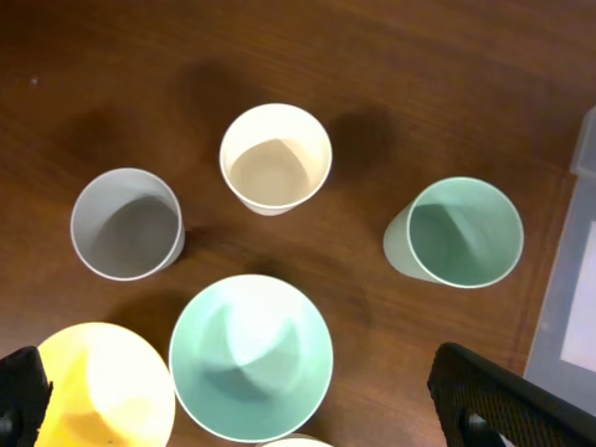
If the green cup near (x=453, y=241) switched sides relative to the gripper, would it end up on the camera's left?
Yes.
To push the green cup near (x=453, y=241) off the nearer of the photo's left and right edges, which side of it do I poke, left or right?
Left.
